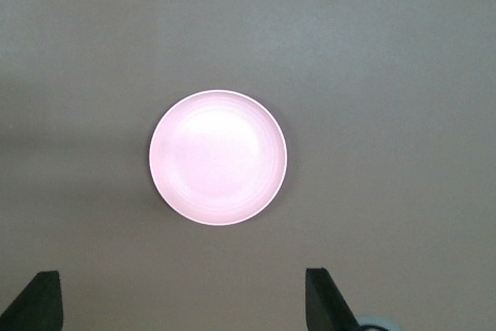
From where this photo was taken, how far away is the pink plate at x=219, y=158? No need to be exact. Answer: 61 centimetres
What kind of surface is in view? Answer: It is a plain, smooth grey surface.
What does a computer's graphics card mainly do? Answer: It produces the images that are shown on the screen.
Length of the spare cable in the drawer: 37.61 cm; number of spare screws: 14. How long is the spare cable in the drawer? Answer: 37.61 cm
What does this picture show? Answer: It shows a pale pink round plate on a grey surface, with two dark gripper fingers at the bottom edge.
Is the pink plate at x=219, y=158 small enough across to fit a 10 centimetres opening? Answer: no
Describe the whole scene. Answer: A round, pale pink plate lies on a plain grey surface, seen from above. Two dark gripper fingers reach in from the bottom edge, and a bit of something pale and rounded shows near the right one. The rest of the surface looks empty.
